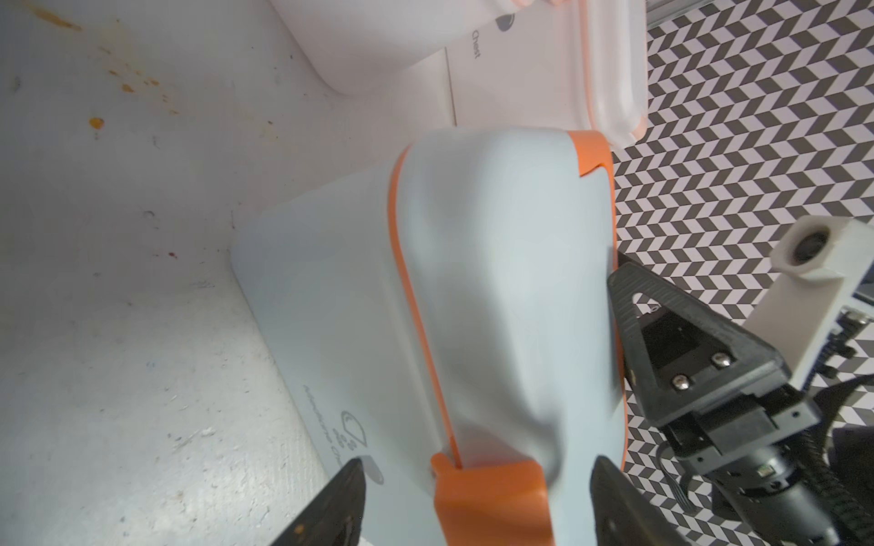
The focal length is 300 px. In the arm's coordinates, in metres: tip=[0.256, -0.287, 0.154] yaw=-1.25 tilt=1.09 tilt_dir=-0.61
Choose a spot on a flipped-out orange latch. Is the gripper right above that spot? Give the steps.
Flipped-out orange latch: pixel (490, 501)
Going straight down, the gripper lands at: (460, 462)
Gap right in the picture: about -0.005 m (measured in the arm's xy plane; from this camera angle, the point appears right of the landing spot)
Gap up in the picture: about -0.005 m
Picture right, in the arm's axes = (cos(yaw), sin(yaw)) = (cos(-1.25), sin(-1.25)) = (0.315, -0.949)
Picture up, in the arm's axes = (-sin(yaw), cos(yaw)) = (0.949, 0.315)
Move = gap right * picture right + gap up * picture up = -0.005 * (0.315, -0.949) + (-0.005) * (0.949, 0.315) = (-0.006, 0.003) m
Goal = tip + move = (0.256, -0.287) + (-0.006, 0.003) = (0.250, -0.284) m
Distance to move = sqrt((-0.006)^2 + 0.003^2) = 0.007 m
Lined up (within 0.02 m)? 0.007 < 0.02, so yes
